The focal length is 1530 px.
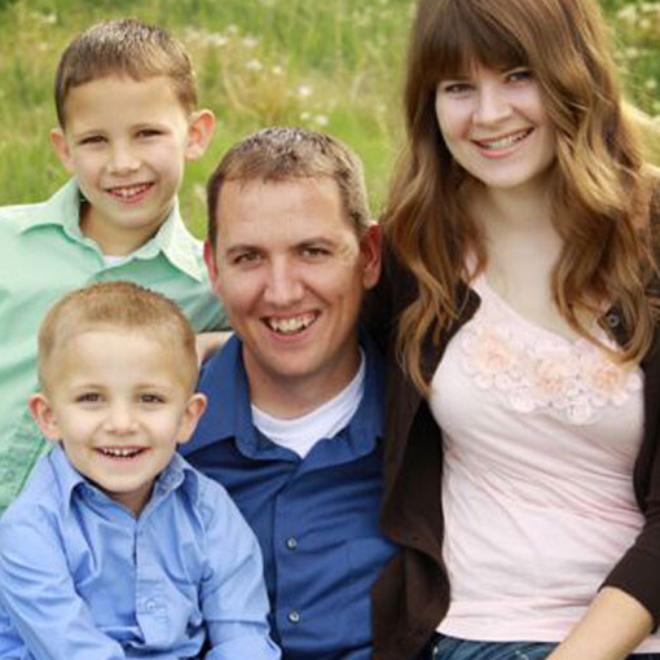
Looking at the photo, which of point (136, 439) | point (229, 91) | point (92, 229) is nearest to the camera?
point (136, 439)

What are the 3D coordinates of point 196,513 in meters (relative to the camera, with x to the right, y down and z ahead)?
(-0.26, 0.35, 2.92)

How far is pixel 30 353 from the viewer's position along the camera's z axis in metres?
3.42

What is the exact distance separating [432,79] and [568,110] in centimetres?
27

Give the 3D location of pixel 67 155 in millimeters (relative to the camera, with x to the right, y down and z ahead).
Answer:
(-612, -406, 3573)

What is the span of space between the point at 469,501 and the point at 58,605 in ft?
2.72

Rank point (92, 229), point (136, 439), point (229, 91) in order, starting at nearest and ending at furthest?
1. point (136, 439)
2. point (92, 229)
3. point (229, 91)

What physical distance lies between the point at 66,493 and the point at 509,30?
1.18 metres

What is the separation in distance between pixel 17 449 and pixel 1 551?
0.61 meters

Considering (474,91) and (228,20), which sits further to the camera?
(228,20)

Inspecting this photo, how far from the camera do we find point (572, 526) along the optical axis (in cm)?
292

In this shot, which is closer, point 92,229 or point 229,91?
point 92,229

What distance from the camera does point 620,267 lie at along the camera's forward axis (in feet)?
9.56

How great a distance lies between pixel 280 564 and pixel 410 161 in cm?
87

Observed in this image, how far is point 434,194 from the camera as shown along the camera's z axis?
3.13m

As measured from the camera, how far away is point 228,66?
6.02 metres

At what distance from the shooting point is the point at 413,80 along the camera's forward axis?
3045mm

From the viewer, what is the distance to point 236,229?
3065mm

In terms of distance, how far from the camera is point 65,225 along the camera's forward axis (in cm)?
352

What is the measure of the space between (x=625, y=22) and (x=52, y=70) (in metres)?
2.34

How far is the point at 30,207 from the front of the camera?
3.62m

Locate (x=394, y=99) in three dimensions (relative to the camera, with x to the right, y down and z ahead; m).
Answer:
(0.14, -0.49, 3.26)

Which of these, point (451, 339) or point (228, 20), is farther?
point (228, 20)
